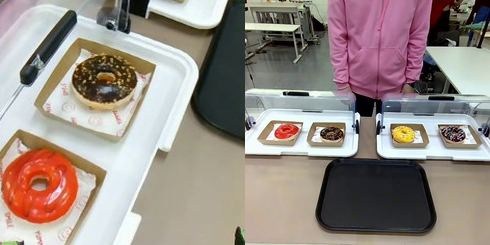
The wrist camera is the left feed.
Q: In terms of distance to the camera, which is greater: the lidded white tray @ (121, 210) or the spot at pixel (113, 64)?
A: the spot at pixel (113, 64)
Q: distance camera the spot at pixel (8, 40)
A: 363 mm
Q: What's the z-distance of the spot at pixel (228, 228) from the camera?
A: 465 mm
